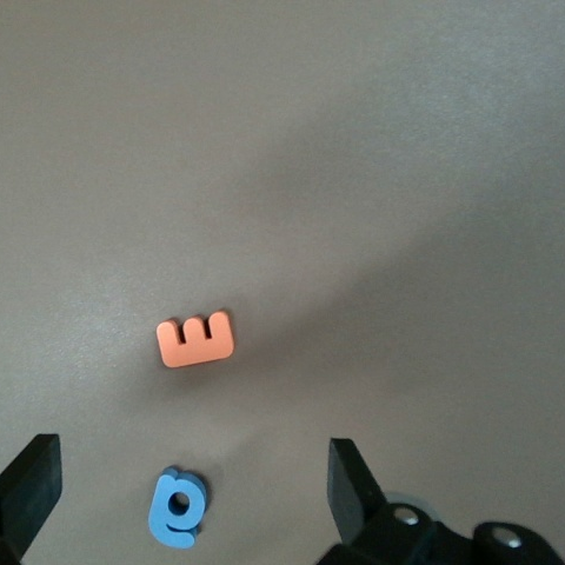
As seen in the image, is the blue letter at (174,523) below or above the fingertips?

below

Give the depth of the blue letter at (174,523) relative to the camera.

20.7 cm

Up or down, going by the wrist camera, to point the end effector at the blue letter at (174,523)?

down

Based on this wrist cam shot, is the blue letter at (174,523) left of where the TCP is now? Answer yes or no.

yes

